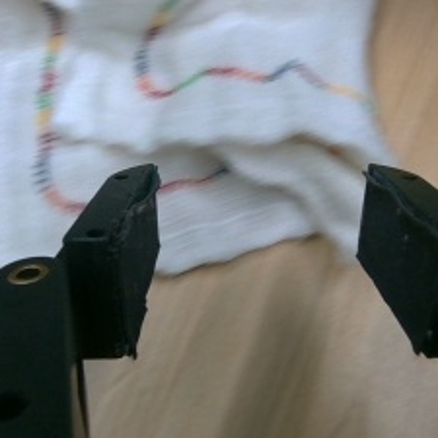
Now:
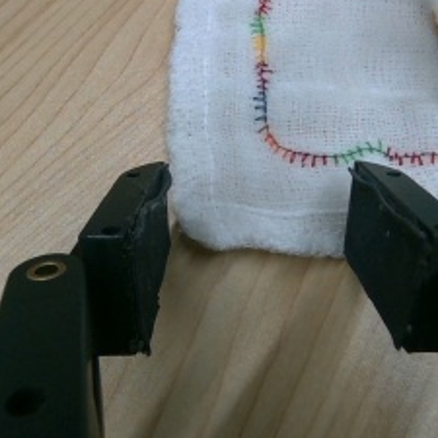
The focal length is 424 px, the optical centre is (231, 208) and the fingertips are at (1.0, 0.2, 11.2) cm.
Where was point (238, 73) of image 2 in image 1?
[24, 146]
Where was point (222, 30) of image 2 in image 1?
[12, 111]
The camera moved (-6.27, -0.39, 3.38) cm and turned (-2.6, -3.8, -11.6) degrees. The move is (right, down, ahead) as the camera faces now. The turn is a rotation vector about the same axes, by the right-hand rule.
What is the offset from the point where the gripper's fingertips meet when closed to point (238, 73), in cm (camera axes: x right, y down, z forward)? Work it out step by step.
In image 1: (24, 146)
Lens distortion: small
Without the rotation = (24, 146) rotated by (2.6, 3.8, 11.6) degrees = (74, 91)
Shift in x = 74 − 238 = -164 px
Pixels from centre = 74 − 231 = -157 px
Depth = (focal length × move right − pixels from centre × move ahead) ÷ shift = (424 × (-6.27) − (-157) × 3.38) ÷ (-164) = (-2658.48 − (-530.66)) ÷ (-164) = -2127.82 ÷ (-164) = 13.0 cm
Right of the camera = (x − centre x) × depth ÷ focal length = (238 − 231) × 13.0 ÷ 424 = 0.2 cm
Down from the camera = (y − centre y) × depth ÷ focal length = (73 − 208) × 13.0 ÷ 424 = -4.1 cm
From the fingertips = (right, down, depth) − fingertips = (0.2, -4.1, 13.0) − (1.0, 0.2, 11.2) = (-0.8, -4.3, 1.8) cm
Between the fingers? no
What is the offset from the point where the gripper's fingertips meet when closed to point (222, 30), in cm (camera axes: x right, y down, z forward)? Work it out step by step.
In image 1: (12, 111)
Lens distortion: small
Without the rotation = (12, 111) rotated by (2.6, 3.8, 11.6) degrees = (69, 55)
Shift in x = 69 − 222 = -153 px
Pixels from centre = 69 − 231 = -162 px
Depth = (focal length × move right − pixels from centre × move ahead) ÷ shift = (424 × (-6.27) − (-162) × 3.38) ÷ (-153) = (-2658.48 − (-547.56)) ÷ (-153) = -2110.92 ÷ (-153) = 13.8 cm
Right of the camera = (x − centre x) × depth ÷ focal length = (222 − 231) × 13.8 ÷ 424 = -0.3 cm
Down from the camera = (y − centre y) × depth ÷ focal length = (30 − 208) × 13.8 ÷ 424 = -5.8 cm
From the fingertips = (right, down, depth) − fingertips = (-0.3, -5.8, 13.8) − (1.0, 0.2, 11.2) = (-1.3, -6.0, 2.6) cm
Between the fingers? no
